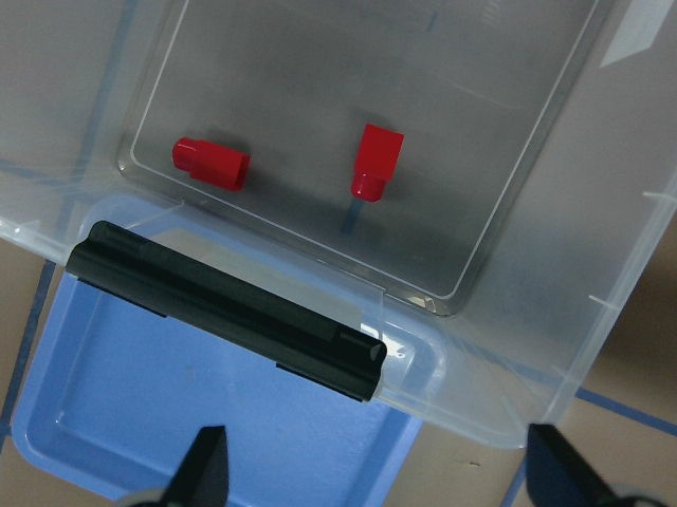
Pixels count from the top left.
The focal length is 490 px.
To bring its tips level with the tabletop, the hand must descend 11 inches.
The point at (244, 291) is 6 inches above the tabletop.
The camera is 17 inches above the tabletop.
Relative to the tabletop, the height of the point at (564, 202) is 3 inches.
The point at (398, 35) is 0 inches above the tabletop.
